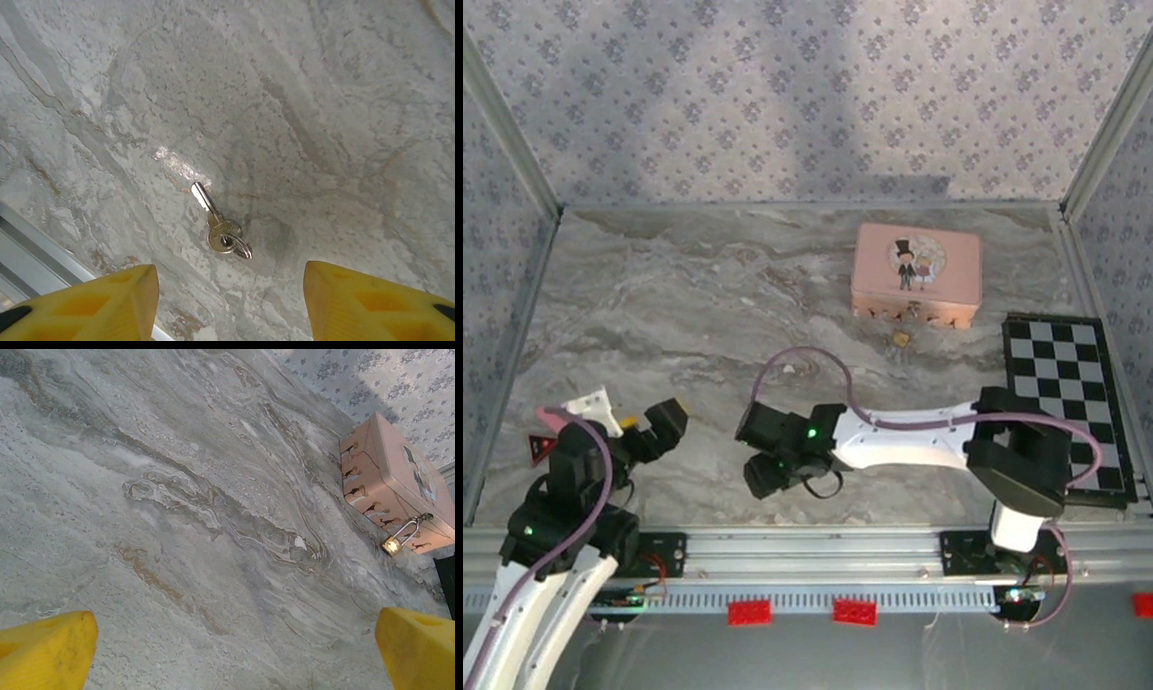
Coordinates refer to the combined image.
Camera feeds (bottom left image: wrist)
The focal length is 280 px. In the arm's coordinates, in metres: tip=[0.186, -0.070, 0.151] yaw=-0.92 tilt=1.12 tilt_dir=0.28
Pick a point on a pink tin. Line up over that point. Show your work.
Pink tin: at (398, 477)
Spot straight below the gripper: (111, 653)
Error right in the picture ~ 0.350 m
Error up in the picture ~ 0.259 m
Picture right, in the arm's axes = (cos(yaw), sin(yaw)) = (cos(-0.92), sin(-0.92)) = (0.606, -0.796)
Picture up, in the arm's axes = (-sin(yaw), cos(yaw)) = (0.796, 0.606)
Move = error right * picture right + error up * picture up = 0.350 * (0.606, -0.796) + 0.259 * (0.796, 0.606) = (0.418, -0.122) m
Target = tip + move = (0.186, -0.070) + (0.418, -0.122) = (0.604, -0.192) m
Distance to move = sqrt(0.418**2 + (-0.122)**2) = 0.435 m
Already lined up (within 0.02 m)? 0.435 >= 0.02, so no
